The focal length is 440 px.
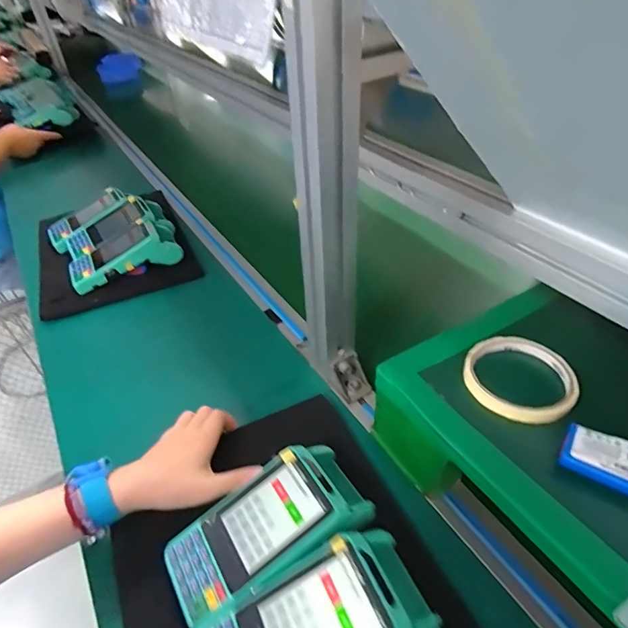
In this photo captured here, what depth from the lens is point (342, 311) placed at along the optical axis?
47.0 cm

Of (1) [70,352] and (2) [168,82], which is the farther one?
(2) [168,82]

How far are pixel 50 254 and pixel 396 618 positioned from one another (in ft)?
2.515

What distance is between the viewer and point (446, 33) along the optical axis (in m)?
0.321

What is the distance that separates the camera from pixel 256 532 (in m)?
0.349

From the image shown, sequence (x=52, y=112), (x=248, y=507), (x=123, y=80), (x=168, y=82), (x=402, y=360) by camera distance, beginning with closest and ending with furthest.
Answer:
(x=248, y=507) < (x=402, y=360) < (x=52, y=112) < (x=123, y=80) < (x=168, y=82)

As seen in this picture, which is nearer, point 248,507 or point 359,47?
point 359,47

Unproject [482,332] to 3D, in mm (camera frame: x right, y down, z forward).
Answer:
(160, 19, 424)

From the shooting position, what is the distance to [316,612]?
301mm

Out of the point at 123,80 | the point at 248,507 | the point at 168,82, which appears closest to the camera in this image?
the point at 248,507

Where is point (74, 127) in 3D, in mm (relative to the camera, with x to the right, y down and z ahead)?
(-668, -515, 1212)

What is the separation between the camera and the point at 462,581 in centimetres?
38.5

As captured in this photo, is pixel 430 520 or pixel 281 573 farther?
pixel 430 520

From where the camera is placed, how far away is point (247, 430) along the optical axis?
0.453m

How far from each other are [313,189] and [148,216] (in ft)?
1.478

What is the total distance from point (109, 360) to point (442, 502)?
488 mm

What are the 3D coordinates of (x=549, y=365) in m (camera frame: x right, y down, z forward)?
(0.208, 0.047, 0.394)

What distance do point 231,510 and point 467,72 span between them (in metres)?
0.400

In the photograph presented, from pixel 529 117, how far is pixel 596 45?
2.46 inches

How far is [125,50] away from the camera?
1.815 meters

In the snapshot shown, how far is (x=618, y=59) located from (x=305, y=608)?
48.2 centimetres

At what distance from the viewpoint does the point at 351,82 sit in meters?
0.324

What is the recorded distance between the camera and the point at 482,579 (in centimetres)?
38.2
